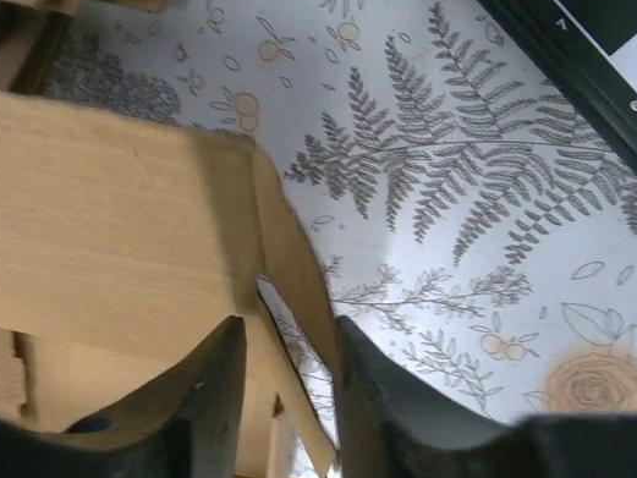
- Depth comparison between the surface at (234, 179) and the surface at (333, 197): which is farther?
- the surface at (333, 197)
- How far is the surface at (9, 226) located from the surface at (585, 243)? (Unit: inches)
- 8.0 inches
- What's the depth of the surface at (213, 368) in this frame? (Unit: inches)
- 3.9 inches
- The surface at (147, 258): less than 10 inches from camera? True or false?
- true
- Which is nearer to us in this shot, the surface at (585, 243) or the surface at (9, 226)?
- the surface at (9, 226)
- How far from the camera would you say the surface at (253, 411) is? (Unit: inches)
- 10.8 inches
